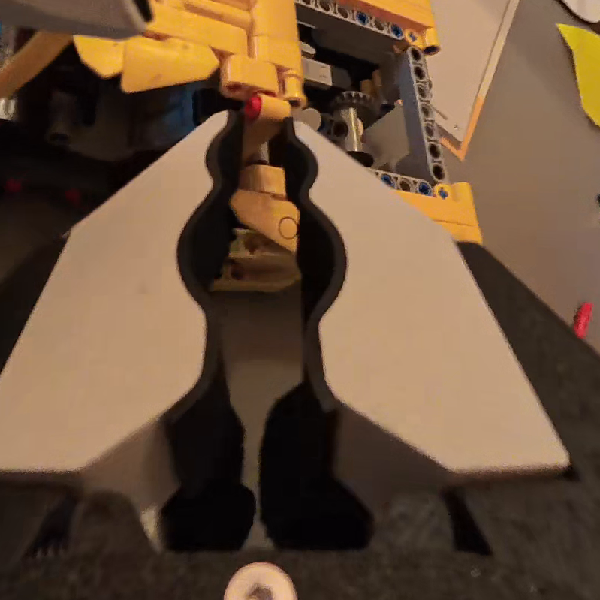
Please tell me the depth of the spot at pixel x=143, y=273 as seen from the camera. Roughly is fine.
9 cm

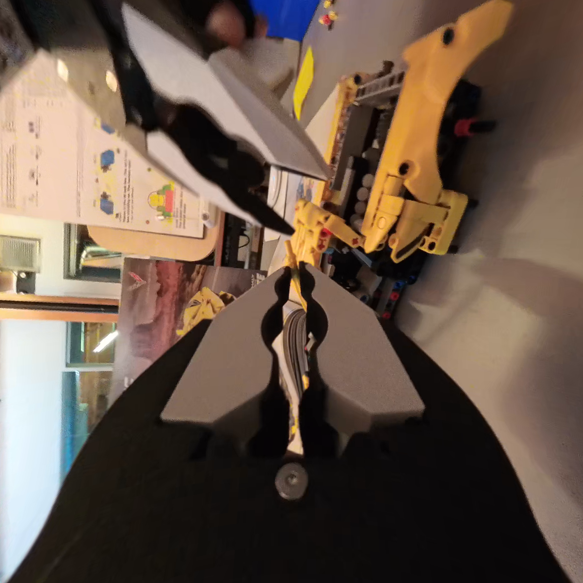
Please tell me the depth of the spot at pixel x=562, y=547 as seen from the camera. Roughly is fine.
9 cm

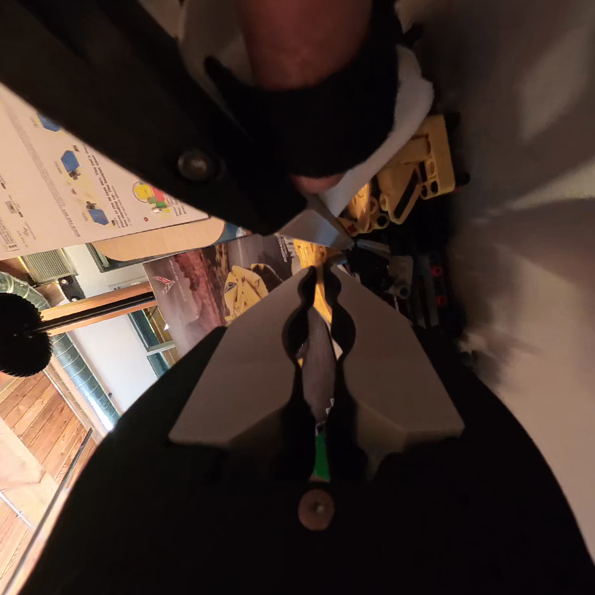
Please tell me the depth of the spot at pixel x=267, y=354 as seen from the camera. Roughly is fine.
9 cm

